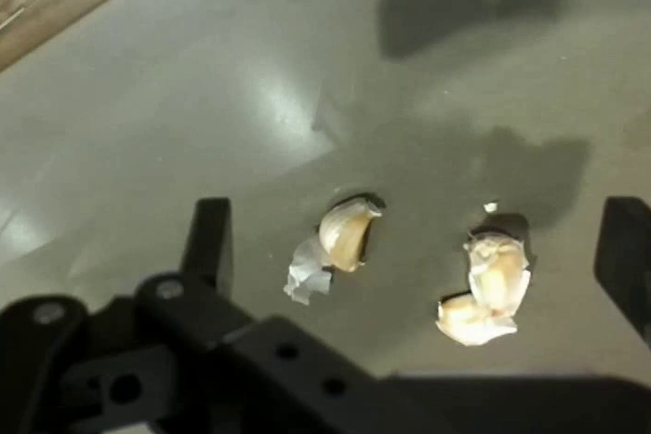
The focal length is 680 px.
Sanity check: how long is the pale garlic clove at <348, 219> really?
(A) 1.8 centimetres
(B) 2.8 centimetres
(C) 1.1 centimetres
B
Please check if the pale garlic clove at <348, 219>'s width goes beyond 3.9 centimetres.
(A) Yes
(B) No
B
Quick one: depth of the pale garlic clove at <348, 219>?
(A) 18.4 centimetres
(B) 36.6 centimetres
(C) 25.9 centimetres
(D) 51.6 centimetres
C
